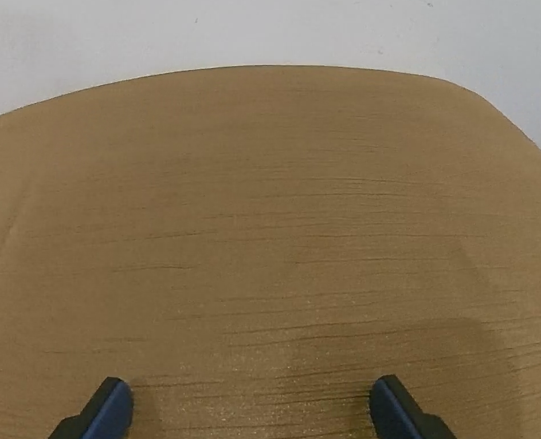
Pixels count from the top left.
Q1. Give the depth of pixel (62, 98) relative to the camera. Answer in cm. Number only.
A1. 37.1

Q2. How much is the distance from pixel (377, 256) to pixel (6, 402) in cm? Number only.
A2. 20.5

Q3. So which is further, pixel (35, 201) or pixel (513, 320)?
A3. pixel (35, 201)

Q4. how far away is pixel (377, 256) from the camera in this shot
Answer in cm. Number only.
A4. 18.8

Q5. Estimate the camera's range to pixel (164, 261). Answer in cm. Number only.
A5. 17.9

Q6. Of pixel (483, 170) and pixel (6, 402), which one is farther from the camera?
A6. pixel (483, 170)

